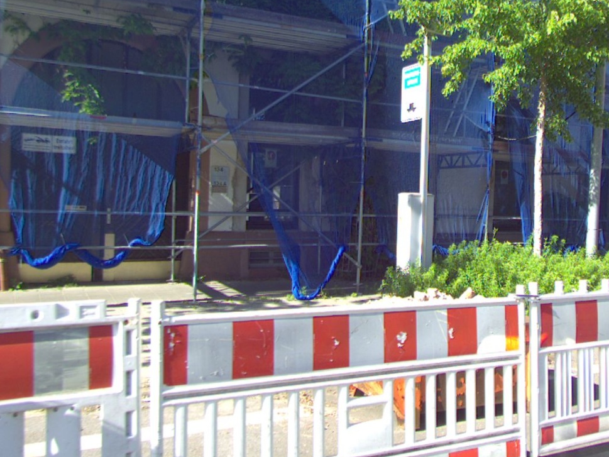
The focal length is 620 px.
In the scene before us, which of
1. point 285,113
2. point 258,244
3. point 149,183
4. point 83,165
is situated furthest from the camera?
point 258,244

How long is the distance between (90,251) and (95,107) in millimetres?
2200

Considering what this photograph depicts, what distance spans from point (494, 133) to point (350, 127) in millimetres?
4467

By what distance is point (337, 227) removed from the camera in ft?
37.0

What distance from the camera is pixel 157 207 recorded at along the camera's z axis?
833 cm

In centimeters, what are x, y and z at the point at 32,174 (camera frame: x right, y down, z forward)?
(-325, -63, 772)

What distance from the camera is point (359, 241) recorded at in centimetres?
968

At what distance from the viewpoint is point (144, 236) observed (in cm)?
833

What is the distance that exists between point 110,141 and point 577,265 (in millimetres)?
7019

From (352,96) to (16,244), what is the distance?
5.47m

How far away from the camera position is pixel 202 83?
846 cm

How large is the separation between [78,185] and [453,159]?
6.77m

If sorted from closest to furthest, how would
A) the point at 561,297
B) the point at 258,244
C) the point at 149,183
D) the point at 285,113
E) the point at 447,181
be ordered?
the point at 561,297 < the point at 149,183 < the point at 285,113 < the point at 258,244 < the point at 447,181

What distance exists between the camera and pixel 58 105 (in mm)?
9549

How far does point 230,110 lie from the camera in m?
10.4

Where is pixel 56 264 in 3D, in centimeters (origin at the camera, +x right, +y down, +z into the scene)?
(-372, 52, 969)

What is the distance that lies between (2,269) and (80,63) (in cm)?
307

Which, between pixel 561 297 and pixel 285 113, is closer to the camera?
pixel 561 297

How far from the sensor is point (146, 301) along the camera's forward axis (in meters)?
8.50

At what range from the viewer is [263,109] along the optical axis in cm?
887

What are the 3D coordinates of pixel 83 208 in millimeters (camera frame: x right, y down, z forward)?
(-3361, -301, 9785)

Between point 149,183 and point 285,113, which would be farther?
point 285,113

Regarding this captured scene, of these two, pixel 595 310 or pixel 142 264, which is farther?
pixel 142 264
